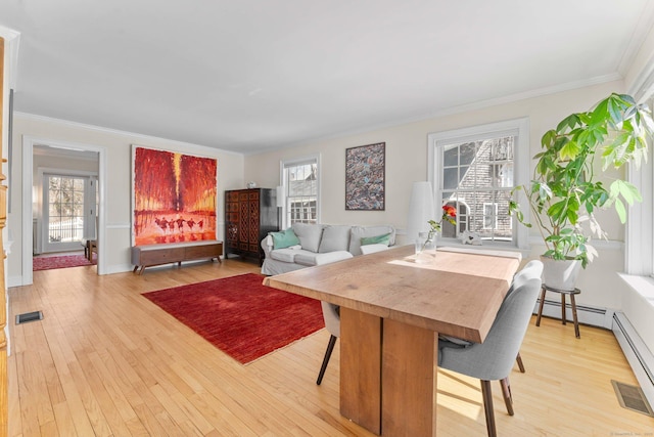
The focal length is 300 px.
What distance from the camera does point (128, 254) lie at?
5.23 m

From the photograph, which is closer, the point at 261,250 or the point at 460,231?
the point at 460,231

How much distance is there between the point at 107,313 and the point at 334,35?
3.44 metres

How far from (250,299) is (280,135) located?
2908mm

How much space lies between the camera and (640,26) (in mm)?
2104

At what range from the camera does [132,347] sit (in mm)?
2396

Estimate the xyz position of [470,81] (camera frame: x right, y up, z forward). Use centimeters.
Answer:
(144, 137, 301)

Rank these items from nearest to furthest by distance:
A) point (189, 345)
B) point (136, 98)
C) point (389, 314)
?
point (389, 314) < point (189, 345) < point (136, 98)

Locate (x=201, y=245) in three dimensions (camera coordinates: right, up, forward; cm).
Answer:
(-237, -50, 568)

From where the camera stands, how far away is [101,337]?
101 inches

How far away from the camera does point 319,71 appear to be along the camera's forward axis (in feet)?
9.21

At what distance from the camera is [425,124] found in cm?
407

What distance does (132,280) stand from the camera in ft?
14.8

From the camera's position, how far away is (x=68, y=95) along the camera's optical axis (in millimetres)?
3445

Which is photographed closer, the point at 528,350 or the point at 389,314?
the point at 389,314

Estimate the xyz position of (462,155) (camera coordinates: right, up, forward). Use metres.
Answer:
(1.73, 0.81, 3.84)

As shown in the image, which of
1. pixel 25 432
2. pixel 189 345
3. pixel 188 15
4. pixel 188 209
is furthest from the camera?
pixel 188 209

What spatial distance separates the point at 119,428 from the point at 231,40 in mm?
2604

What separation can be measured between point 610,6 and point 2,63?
139 inches

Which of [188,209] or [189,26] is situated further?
[188,209]

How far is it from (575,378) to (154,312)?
3.68 m

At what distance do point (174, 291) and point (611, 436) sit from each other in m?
4.25

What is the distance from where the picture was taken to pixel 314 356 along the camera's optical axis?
2301 mm
